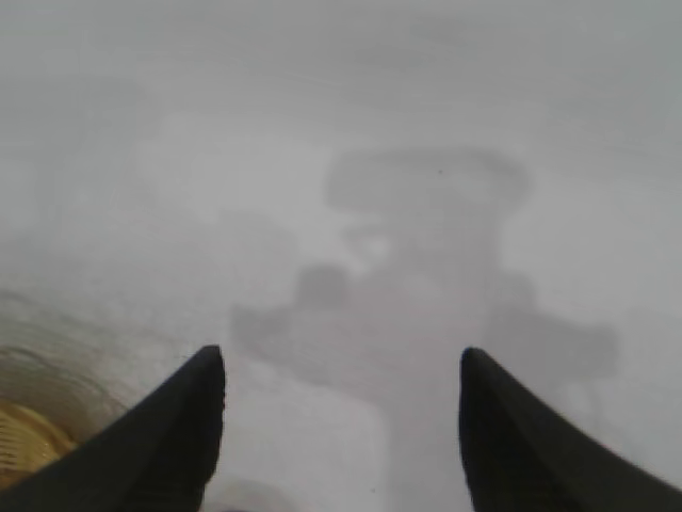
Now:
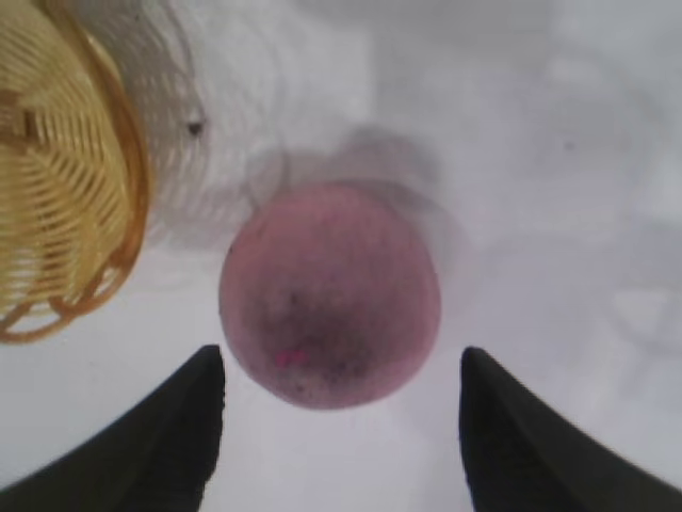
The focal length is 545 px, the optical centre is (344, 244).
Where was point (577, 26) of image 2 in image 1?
[373, 418]
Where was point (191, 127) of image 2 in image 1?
hidden
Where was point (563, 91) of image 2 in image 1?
[372, 457]
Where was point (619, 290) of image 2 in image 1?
out of view
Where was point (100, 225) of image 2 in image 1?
out of view
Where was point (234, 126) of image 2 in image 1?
hidden
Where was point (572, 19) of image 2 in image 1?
[370, 415]
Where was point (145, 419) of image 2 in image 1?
on the gripper
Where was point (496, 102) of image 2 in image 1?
[334, 464]
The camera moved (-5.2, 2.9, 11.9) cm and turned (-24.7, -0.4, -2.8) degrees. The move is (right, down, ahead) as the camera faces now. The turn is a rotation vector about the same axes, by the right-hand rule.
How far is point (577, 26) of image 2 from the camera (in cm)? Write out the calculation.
In image 1: (373, 418)
Lens distortion: small
With the camera's turn undone = (373, 418) rotated by (24.7, 0.4, 2.8) degrees = (373, 179)
Parallax in x = 373 - 577 = -204 px
Pixels from centre = 373 - 344 = 29 px
Depth = (focal length * move right - pixels from centre * move ahead) / parallax = (545 * (-5.2) - 29 * 11.9) / (-204) = (-2834 - 345.1) / (-204) = -3179.1 / (-204) = 15.6 cm
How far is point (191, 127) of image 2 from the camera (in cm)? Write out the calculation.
In image 1: hidden, so can't triangulate
Depth by eye: about 18.8 cm
